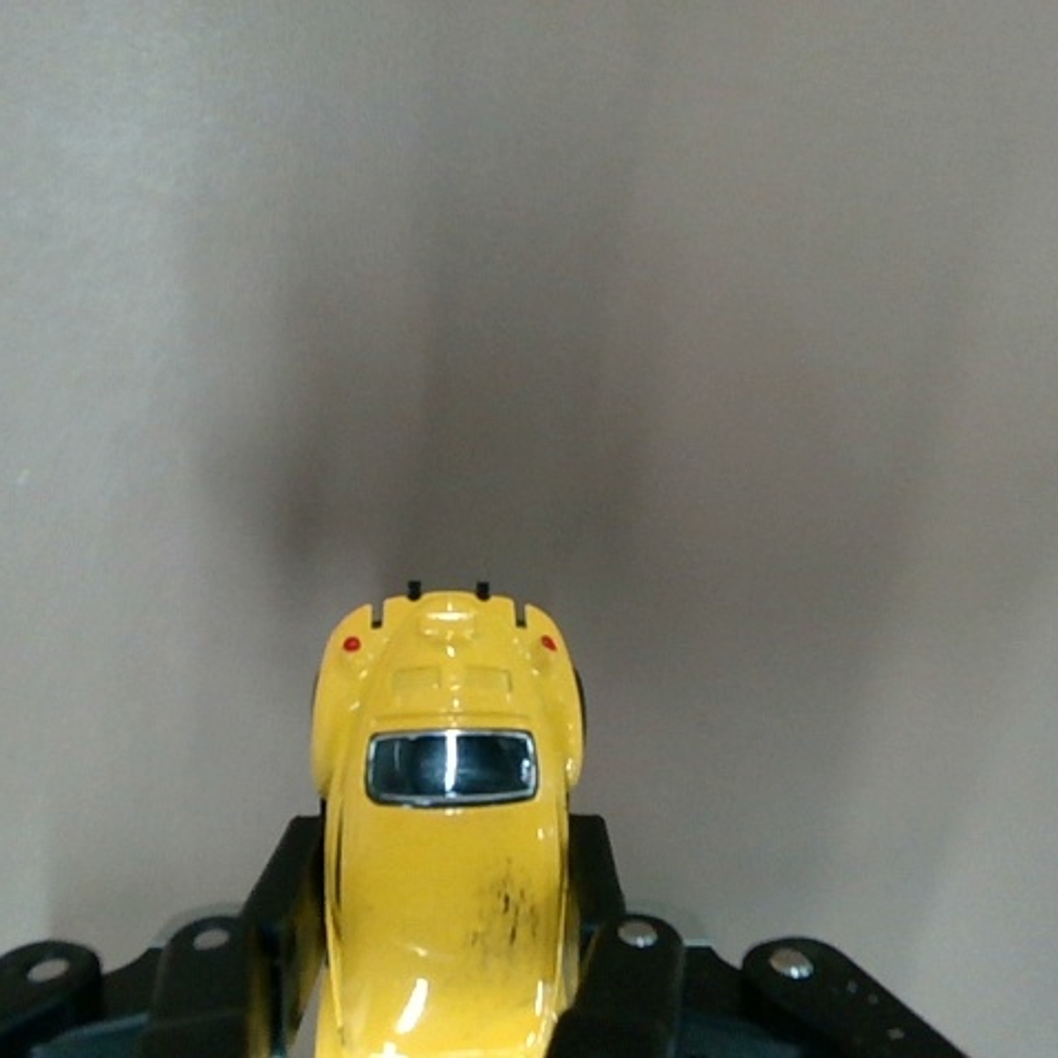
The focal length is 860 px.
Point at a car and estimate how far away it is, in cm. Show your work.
Position in the image: (448, 761)
Edges: (325, 821), (567, 821)
Apparent size = 567 - 325 = 242 px
Real size ≈ 3.8 cm
Distance = focal length · real size / apparent size = 860 · 3.8 / 242 = 13.5 cm
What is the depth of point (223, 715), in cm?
25.4
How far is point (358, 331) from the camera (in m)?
0.232
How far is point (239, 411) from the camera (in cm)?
23.0
